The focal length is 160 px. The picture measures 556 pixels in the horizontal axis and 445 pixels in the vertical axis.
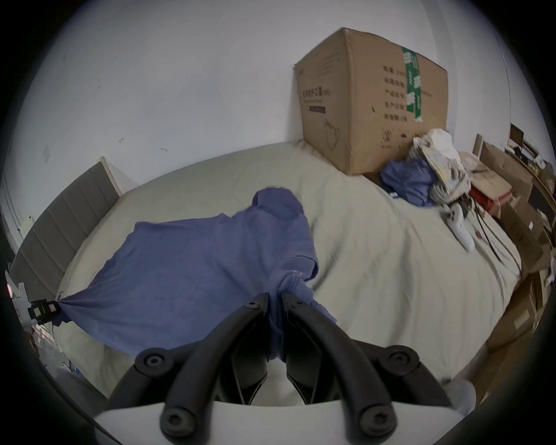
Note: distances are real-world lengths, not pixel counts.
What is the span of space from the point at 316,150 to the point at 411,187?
0.523m

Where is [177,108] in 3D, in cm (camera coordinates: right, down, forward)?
(-61.2, -69.9, 72.5)

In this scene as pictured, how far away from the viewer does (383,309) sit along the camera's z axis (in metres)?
0.192

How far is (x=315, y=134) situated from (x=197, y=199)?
62.5 cm

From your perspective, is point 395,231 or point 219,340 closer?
point 219,340

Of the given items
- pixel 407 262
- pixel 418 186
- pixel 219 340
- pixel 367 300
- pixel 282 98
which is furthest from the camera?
pixel 282 98

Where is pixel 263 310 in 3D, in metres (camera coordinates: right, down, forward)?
(-0.008, 0.049, 0.084)

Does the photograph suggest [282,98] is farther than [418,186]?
Yes

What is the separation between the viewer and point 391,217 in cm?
33.1

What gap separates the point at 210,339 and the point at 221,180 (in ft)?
2.077

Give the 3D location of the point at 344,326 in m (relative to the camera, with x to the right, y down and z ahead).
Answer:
(0.093, 0.143, 0.189)

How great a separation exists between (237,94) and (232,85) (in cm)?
6.4

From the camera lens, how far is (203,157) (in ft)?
3.151

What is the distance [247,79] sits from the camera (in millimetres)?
701

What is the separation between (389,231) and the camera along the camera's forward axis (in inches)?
11.83

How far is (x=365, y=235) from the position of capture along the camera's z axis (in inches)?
12.00

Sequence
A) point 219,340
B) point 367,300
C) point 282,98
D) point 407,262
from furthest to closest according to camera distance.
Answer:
point 282,98, point 407,262, point 367,300, point 219,340

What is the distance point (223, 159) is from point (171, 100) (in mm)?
544

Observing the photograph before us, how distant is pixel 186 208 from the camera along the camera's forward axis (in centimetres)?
49.7

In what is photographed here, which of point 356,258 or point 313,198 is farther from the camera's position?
point 313,198

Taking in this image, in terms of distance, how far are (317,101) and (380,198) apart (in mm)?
512

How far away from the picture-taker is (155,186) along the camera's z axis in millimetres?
783

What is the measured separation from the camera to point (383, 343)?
0.154m
